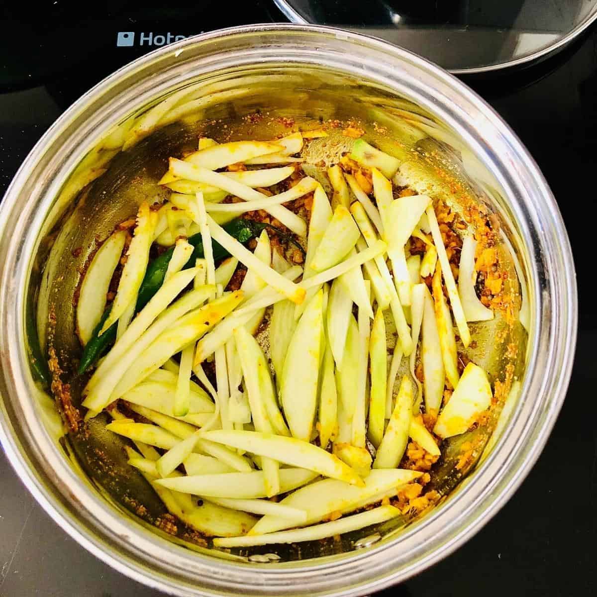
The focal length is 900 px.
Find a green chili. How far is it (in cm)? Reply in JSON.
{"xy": [159, 275], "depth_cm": 31.1}
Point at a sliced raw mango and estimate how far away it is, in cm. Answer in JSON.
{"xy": [314, 531], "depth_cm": 28.5}
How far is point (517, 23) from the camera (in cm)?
31.8
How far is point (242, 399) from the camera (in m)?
0.304
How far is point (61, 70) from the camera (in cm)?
31.3
